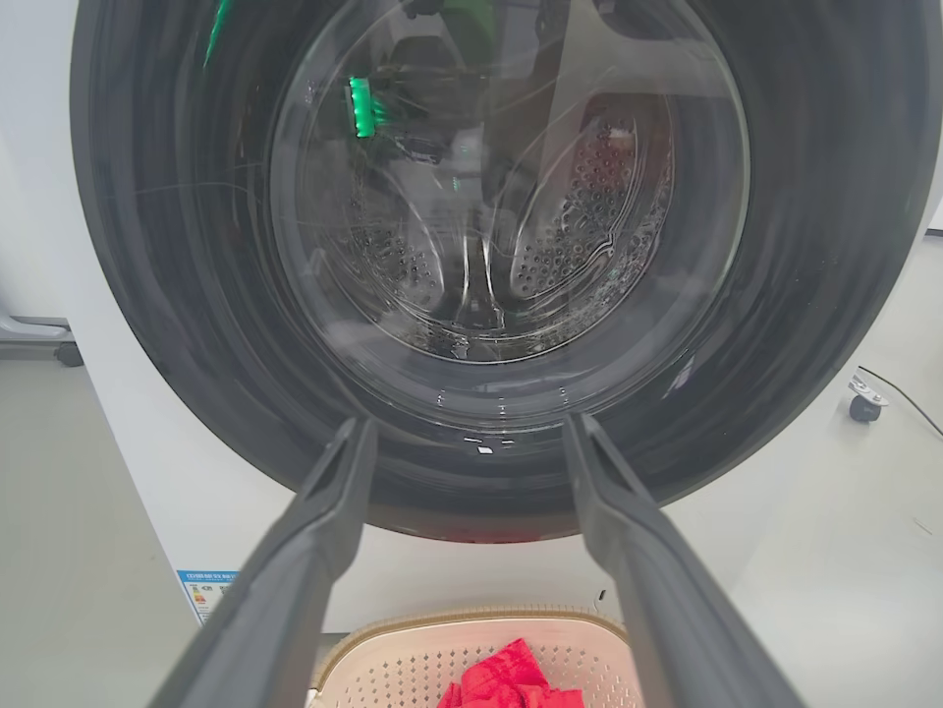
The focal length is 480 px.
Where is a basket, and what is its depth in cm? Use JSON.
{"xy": [393, 667], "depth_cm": 39.7}
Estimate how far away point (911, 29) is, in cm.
20.3
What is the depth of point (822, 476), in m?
0.789
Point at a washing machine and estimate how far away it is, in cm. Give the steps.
Location: (323, 170)
Edge pixels: (68, 315), (876, 315)
Size in the image = 876 - 68 = 808 px
True size ~ 50.5 cm
Depth = focal length * true size / size in the image = 480 * 50.5 / 808 = 30.0 cm
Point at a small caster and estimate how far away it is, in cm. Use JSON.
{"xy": [61, 355], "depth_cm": 83.5}
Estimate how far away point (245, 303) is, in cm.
28.9
